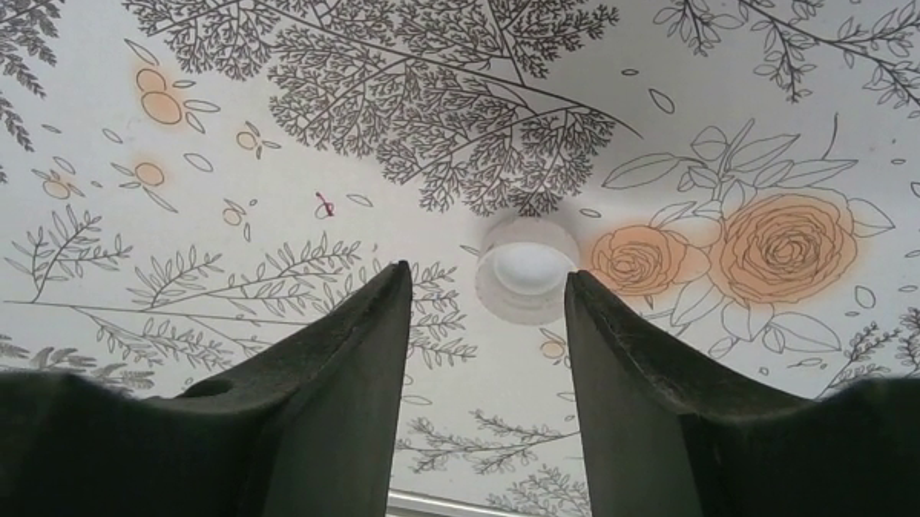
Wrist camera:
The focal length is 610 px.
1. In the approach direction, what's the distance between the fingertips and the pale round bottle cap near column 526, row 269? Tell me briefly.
Roughly 0.021 meters.
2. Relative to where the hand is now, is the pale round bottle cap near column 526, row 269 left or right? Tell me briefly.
From what I can see, right.
